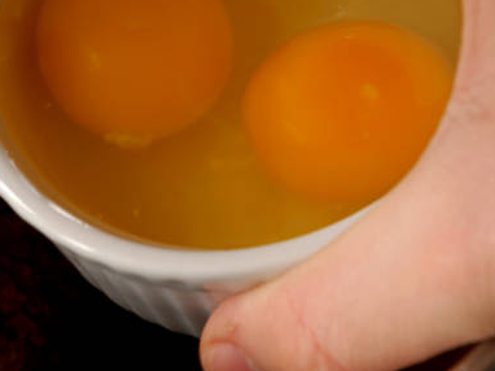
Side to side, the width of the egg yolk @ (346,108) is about 0.035 m.
